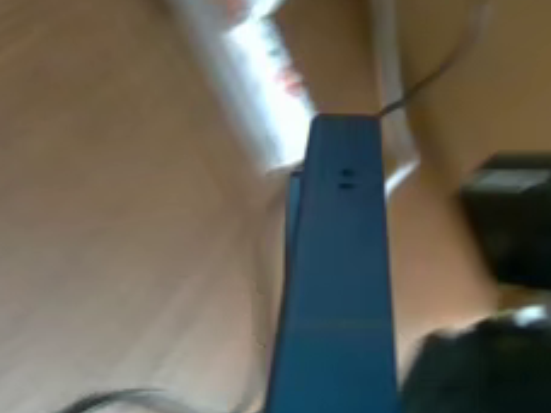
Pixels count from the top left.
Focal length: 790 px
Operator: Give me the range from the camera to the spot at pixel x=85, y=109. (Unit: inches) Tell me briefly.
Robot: Estimated at 16.3 in.
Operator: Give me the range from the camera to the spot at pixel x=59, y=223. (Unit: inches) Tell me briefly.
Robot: Estimated at 14.7 in.
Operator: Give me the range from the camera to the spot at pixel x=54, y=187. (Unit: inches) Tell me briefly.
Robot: Estimated at 14.9 in.
